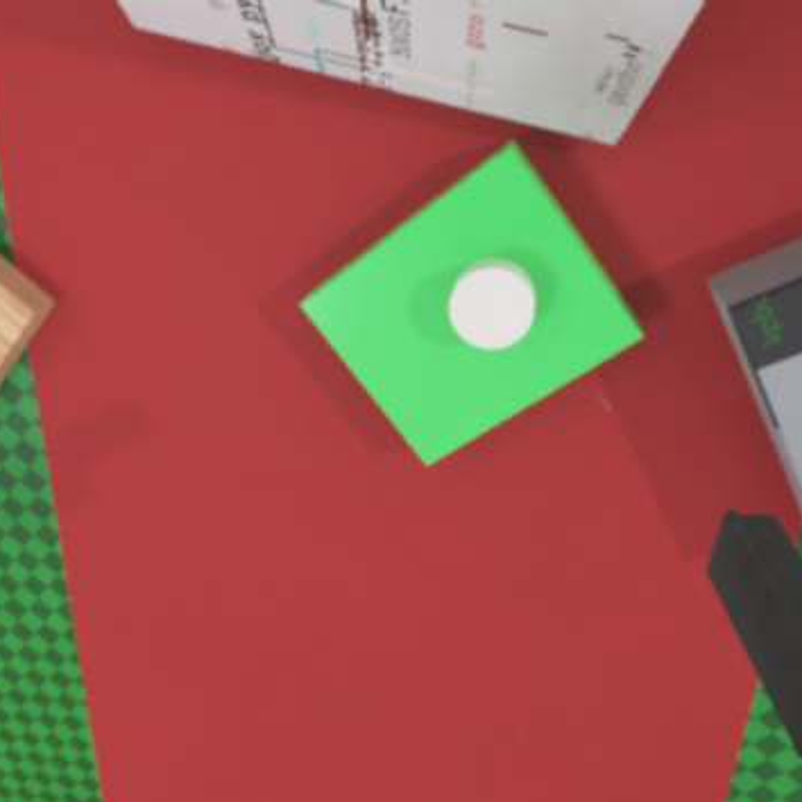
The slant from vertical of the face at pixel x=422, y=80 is 29 deg.
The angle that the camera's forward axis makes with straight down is 25 deg.
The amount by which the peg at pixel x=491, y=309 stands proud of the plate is 0.010 m.
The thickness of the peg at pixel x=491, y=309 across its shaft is 0.021 m.
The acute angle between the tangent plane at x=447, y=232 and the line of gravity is 90 deg.
